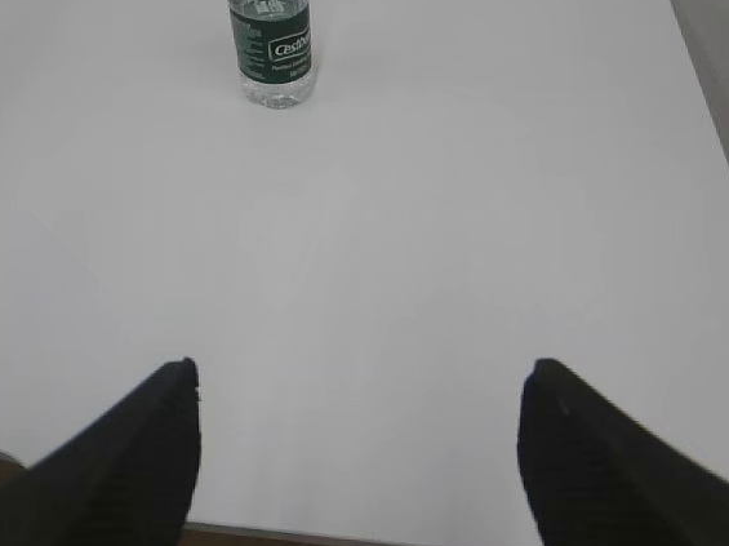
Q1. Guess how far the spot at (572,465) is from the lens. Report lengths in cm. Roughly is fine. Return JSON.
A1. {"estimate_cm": 10}

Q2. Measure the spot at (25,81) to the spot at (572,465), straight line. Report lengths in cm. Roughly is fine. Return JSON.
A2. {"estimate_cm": 57}

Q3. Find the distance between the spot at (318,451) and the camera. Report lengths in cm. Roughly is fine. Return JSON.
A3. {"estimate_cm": 35}

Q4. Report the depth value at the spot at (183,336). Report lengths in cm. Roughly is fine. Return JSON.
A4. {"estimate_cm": 39}

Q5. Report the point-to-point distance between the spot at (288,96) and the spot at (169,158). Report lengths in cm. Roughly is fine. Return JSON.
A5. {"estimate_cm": 11}

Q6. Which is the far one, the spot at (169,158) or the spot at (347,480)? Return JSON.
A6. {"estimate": "spot at (169,158)"}

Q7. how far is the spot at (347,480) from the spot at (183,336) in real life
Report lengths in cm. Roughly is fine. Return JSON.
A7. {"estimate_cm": 13}

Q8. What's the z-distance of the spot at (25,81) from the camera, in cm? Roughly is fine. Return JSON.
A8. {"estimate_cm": 53}

